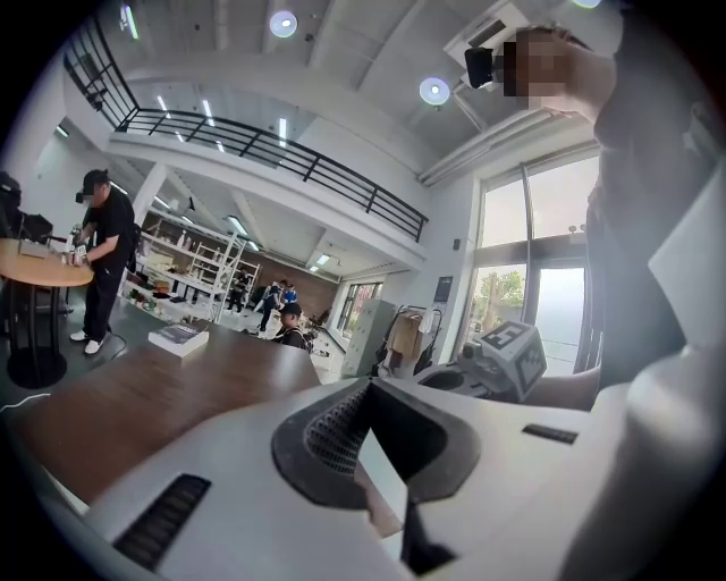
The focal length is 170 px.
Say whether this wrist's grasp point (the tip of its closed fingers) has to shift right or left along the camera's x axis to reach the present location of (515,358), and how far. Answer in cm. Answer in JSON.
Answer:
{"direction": "right", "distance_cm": 15.5}

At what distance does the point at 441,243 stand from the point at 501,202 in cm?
141.0

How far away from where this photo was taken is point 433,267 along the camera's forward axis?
3029 mm

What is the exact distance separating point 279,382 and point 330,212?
2.626m

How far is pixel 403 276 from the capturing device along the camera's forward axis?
3833mm

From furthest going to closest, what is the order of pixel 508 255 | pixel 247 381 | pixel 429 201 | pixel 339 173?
pixel 429 201 → pixel 339 173 → pixel 508 255 → pixel 247 381

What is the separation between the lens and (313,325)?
5.603 meters

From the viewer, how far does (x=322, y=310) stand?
6367mm

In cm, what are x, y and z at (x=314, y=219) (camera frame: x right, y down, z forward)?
(-86.0, -118.2, 258.3)

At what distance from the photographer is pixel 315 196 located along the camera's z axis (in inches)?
96.16

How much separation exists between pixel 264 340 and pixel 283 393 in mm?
643

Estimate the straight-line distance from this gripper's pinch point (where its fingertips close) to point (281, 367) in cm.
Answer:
91.9

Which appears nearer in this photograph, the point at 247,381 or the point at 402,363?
the point at 247,381

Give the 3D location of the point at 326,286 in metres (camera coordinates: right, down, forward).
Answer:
(-1.603, -0.215, 6.456)

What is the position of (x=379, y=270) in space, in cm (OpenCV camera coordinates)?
(32.6, -59.7, 469.1)

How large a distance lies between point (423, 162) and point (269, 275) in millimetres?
6106

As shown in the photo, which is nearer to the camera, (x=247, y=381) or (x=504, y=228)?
(x=247, y=381)

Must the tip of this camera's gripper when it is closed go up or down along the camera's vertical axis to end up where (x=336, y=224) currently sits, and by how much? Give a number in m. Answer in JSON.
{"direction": "up", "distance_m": 1.179}

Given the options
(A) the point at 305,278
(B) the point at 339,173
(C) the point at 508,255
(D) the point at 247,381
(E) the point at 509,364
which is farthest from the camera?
(A) the point at 305,278

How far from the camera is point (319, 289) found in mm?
6375

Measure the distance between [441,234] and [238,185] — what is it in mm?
3657

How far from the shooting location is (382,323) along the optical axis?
352.7cm

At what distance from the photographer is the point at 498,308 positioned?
6.939 feet

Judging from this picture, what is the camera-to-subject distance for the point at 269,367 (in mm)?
761

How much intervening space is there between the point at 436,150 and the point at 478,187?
5.501ft

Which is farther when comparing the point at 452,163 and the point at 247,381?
the point at 452,163

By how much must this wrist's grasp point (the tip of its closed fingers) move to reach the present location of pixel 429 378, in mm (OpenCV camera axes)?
(75, 63, 99)
